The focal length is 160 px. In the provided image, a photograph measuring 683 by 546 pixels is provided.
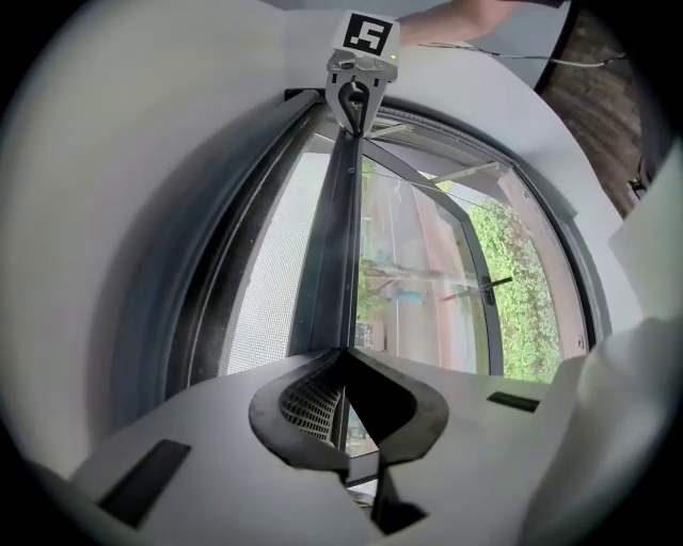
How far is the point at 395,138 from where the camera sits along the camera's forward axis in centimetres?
43.1

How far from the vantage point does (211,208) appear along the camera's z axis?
11.5 cm

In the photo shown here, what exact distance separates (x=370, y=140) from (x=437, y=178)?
304 mm

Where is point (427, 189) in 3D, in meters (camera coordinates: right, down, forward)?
(0.338, -0.328, 0.550)

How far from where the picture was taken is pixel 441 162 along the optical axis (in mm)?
483

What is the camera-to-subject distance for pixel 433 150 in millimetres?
446

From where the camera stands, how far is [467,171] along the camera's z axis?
18.32 inches

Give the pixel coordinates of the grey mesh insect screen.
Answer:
(267, 276)

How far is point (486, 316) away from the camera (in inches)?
17.85

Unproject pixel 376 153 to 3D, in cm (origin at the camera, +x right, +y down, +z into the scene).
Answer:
(11.8, -40.7, 46.8)

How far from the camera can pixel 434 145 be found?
1.385 ft

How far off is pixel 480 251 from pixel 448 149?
1.400ft

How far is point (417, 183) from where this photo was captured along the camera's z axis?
0.540m

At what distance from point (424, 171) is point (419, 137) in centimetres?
15.2
